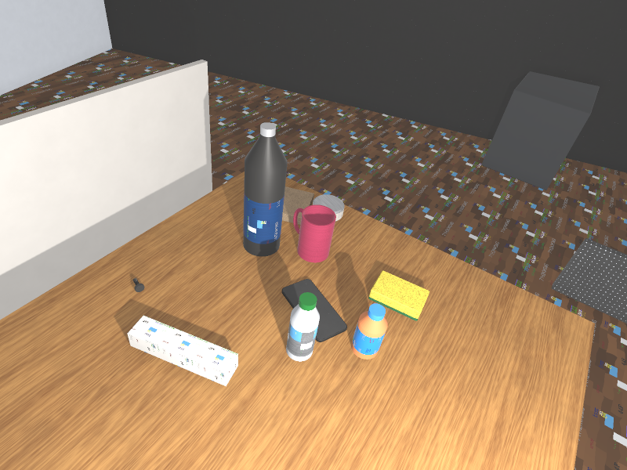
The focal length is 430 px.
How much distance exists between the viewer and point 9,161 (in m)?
0.878

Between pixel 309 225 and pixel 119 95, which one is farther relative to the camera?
pixel 119 95

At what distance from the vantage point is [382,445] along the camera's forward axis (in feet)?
2.291

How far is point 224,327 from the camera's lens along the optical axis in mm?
836

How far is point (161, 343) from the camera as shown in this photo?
0.747 meters

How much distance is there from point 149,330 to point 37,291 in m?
0.511

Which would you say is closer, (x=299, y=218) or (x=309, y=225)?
(x=309, y=225)

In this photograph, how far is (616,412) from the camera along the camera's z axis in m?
1.798

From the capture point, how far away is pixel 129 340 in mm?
767

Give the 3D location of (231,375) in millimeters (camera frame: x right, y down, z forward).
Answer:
(-145, 249, 754)

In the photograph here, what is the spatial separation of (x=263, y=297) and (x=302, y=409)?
10.13 inches

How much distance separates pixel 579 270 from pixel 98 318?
88.66 inches

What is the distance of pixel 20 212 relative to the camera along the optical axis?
0.947 metres

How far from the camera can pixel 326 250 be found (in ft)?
3.256

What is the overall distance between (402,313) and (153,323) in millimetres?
502

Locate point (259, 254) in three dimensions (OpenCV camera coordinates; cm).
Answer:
(-12.7, 4.5, 99.2)

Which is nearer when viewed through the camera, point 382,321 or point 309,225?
point 382,321
